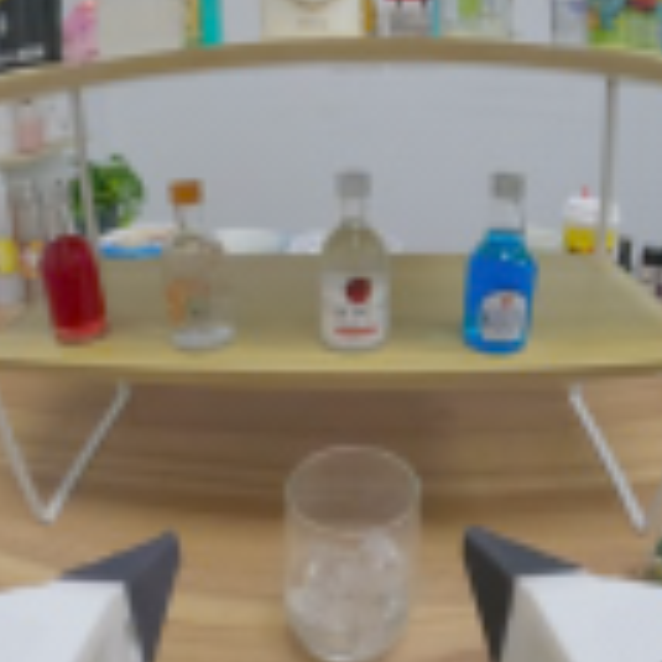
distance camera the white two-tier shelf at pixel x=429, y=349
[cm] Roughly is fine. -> 31 cm.
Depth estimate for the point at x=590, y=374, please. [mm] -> 287 mm.
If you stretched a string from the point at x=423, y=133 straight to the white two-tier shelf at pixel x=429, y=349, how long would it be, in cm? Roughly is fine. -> 184 cm.
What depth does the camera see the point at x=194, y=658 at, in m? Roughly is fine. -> 0.28 m.
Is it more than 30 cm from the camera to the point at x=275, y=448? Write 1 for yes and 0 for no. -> 1
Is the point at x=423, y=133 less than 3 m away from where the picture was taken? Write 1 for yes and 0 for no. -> 1
